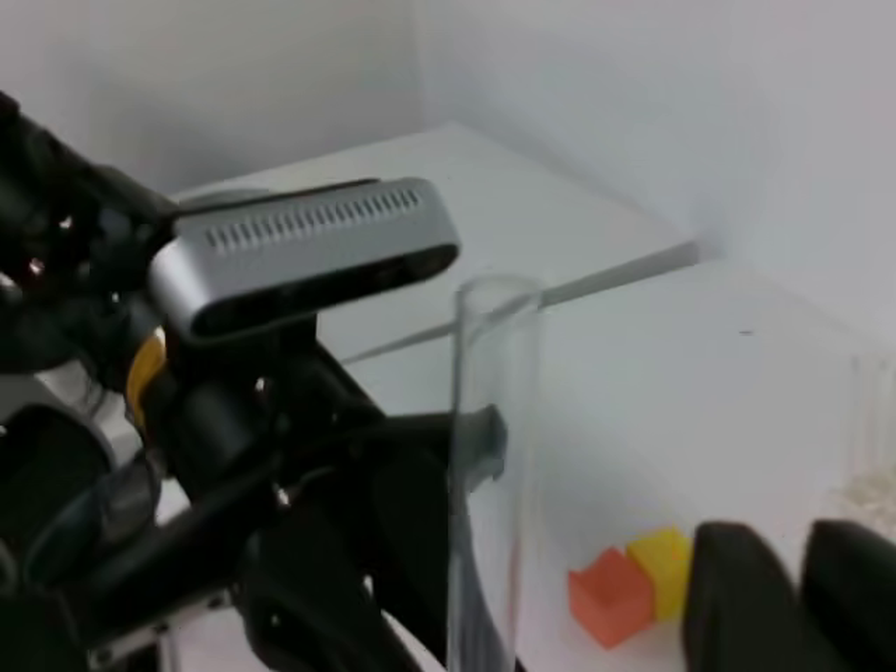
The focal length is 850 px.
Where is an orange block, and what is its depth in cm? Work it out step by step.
Pixel: (611, 595)
Opposite edges: (577, 619), (647, 576)
Apparent size = sqrt((647 - 577)**2 + (619 - 576)**2) = 82 px
True size ~ 4.9 cm
Depth = focal length * true size / apparent size = 850 * 4.9 / 82 = 50.8 cm
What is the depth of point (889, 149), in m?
0.661
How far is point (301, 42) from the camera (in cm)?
140.0
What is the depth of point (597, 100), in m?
1.037
